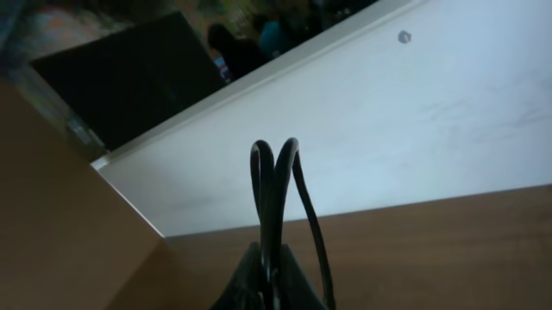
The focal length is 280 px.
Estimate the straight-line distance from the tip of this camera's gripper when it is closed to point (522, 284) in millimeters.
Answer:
463

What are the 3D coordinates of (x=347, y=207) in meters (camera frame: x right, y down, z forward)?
(0.178, 0.130, 0.679)

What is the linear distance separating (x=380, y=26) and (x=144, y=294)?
952mm

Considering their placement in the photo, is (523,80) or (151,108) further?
(151,108)

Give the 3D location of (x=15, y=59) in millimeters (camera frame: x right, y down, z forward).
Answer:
(-1350, -497, 1456)

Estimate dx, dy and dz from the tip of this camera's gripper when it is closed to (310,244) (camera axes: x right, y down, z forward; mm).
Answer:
(87, 177, 560)

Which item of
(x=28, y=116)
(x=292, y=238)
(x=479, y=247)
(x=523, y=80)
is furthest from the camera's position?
(x=28, y=116)

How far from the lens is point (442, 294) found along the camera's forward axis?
0.42 m

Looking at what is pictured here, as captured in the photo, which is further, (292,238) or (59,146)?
(59,146)

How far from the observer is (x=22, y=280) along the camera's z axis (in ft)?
2.54

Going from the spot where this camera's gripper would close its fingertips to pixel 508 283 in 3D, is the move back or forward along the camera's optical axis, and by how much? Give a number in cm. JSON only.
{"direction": "forward", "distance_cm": 29.2}

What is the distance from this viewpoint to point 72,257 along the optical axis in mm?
878

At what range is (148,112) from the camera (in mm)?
1128

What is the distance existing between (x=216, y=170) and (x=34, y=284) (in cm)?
61.5

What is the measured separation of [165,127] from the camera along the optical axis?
2.557ft

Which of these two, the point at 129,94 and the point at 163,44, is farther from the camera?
the point at 163,44

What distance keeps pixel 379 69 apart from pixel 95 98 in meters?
1.00

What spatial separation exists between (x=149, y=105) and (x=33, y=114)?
14.71 inches

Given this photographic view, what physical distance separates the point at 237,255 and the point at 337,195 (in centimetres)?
32.8

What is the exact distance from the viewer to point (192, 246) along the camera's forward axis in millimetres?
942

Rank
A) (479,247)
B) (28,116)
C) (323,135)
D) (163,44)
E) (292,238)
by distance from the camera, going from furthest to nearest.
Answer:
(163,44) > (28,116) > (292,238) > (323,135) > (479,247)

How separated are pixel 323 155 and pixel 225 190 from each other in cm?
33.5

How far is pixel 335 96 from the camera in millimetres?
530

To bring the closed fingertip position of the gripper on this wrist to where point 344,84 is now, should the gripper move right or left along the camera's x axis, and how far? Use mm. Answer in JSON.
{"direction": "right", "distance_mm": 130}

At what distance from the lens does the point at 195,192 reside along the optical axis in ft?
2.87

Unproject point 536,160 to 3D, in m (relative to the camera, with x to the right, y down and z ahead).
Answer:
(0.439, 0.010, 0.462)

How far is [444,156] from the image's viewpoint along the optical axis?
1.693 feet
